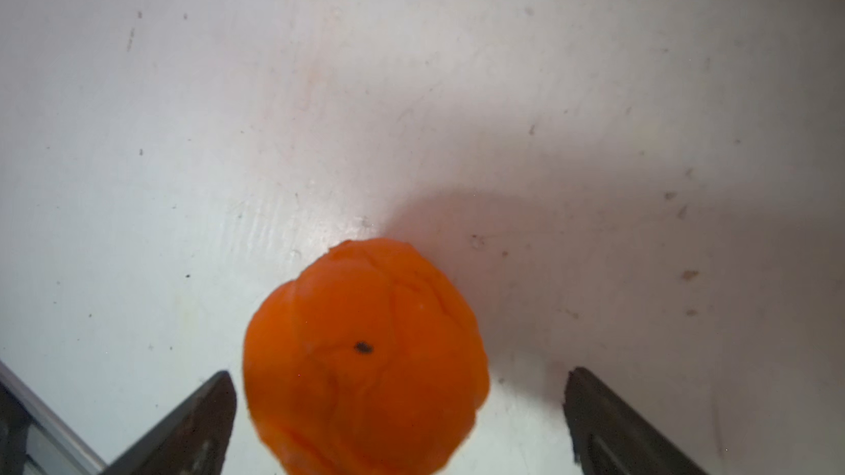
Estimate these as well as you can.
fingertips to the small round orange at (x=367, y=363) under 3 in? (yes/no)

Yes.

